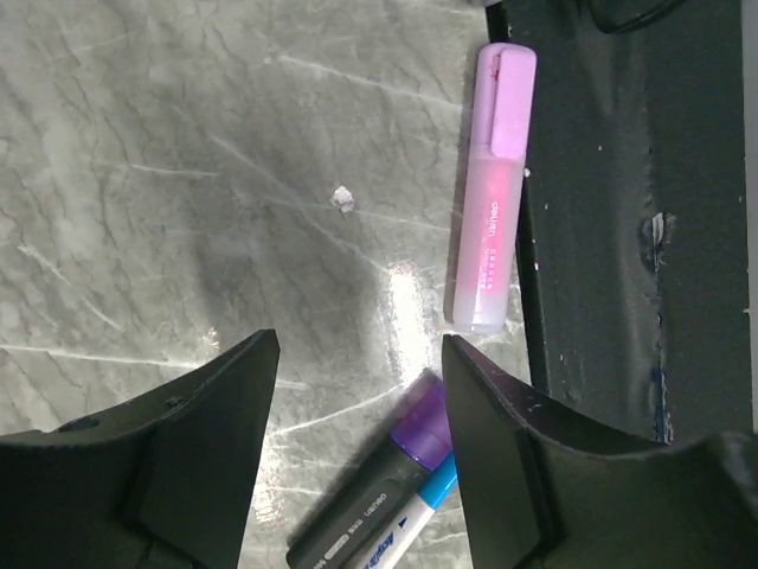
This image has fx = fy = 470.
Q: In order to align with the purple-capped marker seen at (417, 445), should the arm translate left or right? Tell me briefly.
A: Should be right.
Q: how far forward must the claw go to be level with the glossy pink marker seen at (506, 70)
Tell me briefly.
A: 9.7 cm along the approach axis.
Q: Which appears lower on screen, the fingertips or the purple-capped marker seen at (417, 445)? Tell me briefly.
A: The purple-capped marker seen at (417, 445) is lower in the picture.
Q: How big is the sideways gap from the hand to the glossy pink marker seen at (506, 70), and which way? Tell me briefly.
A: 5.4 cm right to line up with the glossy pink marker seen at (506, 70).
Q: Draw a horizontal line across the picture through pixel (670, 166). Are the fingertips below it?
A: Yes.
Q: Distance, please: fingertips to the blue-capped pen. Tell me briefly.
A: roughly 11.5 cm
